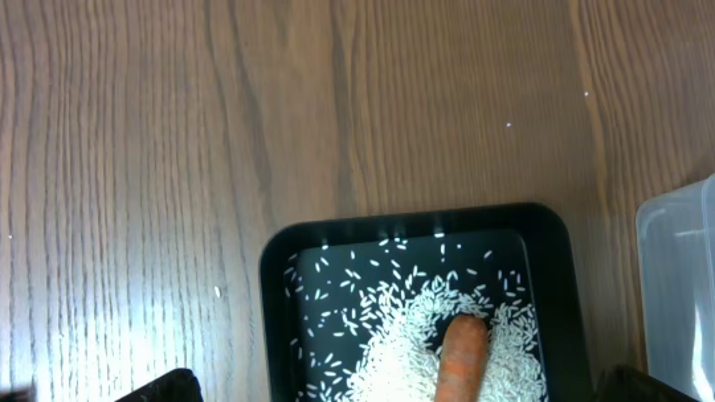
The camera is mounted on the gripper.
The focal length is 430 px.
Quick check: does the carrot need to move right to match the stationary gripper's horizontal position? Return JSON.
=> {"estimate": false}
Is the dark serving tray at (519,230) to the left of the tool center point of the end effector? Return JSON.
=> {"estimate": false}
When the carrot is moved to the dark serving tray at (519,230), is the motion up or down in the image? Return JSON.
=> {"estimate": "up"}
